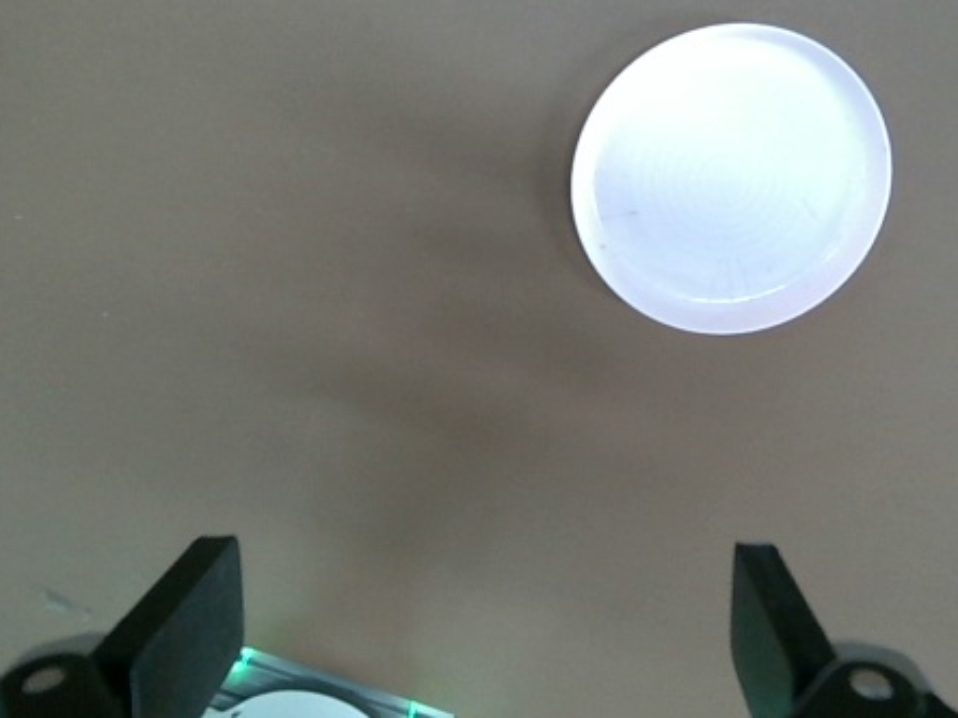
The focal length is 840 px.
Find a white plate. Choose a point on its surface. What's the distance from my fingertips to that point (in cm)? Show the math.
Where the fingertips would meet: at (495, 563), depth ≈ 16.4 cm
White plate: at (734, 156), depth ≈ 49.3 cm
Forward = object depth - fingertip depth = 49.3 - 16.4 = 32.9 cm
Right of the fingertips ≈ 11.9 cm
Down from the fingertips ≈ -12.0 cm
Straight-line distance = √(forward² + right² + down²) = √(32.9² + 11.9² + (-12.0)²) = 37.0 cm
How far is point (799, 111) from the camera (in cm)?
48.3
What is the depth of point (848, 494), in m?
0.573
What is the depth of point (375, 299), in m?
0.533
